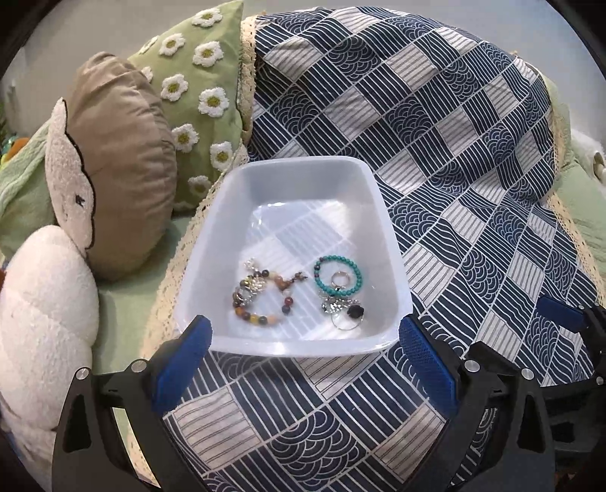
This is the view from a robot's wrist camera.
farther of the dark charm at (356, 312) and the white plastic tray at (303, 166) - the white plastic tray
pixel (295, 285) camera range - 28 centimeters
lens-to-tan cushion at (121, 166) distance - 19 centimeters
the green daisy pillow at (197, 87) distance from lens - 25 centimeters
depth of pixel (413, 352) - 9 centimeters
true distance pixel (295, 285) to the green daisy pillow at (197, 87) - 31 centimeters
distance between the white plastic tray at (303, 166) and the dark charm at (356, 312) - 23 centimeters
